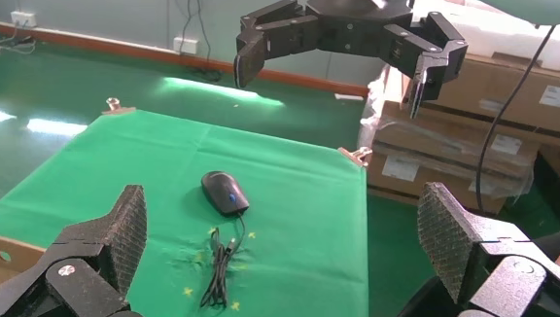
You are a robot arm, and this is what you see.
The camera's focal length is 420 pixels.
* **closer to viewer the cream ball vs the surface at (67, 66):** Cream ball not visible
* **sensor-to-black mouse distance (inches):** 28
